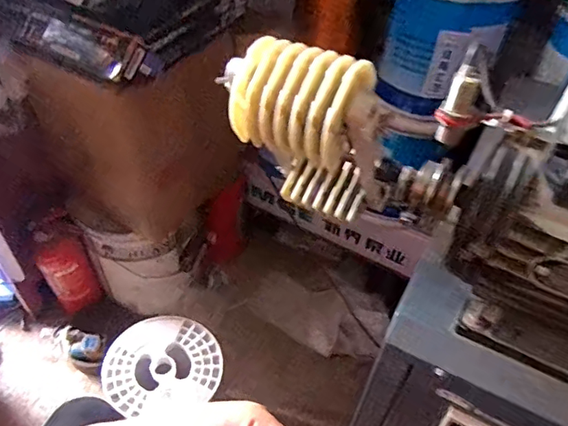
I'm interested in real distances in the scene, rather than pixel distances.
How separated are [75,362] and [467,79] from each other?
945 millimetres

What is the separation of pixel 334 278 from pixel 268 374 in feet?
0.880

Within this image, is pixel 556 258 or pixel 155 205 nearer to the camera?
pixel 556 258

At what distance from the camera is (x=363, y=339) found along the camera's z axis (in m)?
1.118

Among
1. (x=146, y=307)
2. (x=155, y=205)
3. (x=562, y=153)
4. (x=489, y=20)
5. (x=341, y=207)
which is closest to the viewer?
(x=562, y=153)

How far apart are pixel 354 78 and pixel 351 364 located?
2.858ft

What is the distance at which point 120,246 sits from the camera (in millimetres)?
959

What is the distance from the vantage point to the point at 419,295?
0.457m

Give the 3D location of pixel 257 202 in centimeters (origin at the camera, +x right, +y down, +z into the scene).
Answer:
(-6.4, -2.2, 113.3)

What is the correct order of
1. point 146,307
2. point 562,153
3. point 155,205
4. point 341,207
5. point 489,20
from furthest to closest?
point 146,307 > point 155,205 > point 489,20 > point 341,207 > point 562,153

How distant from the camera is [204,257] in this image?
1159 mm

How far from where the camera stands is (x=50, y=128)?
0.806 metres

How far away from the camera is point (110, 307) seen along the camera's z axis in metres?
1.101

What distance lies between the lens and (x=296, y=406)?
1.101 metres

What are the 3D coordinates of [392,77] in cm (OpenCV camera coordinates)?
(16.9, -21.7, 85.7)

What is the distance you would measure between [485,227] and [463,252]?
0.080ft

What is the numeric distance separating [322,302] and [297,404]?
236 millimetres

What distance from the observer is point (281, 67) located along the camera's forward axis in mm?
363

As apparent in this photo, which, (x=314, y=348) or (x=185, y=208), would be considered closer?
(x=185, y=208)

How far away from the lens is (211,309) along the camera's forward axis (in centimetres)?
116.9

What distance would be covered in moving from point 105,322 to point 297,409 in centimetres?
48.2

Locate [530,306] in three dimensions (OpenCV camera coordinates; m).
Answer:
(0.187, 0.074, 0.411)

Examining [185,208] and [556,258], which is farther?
[185,208]
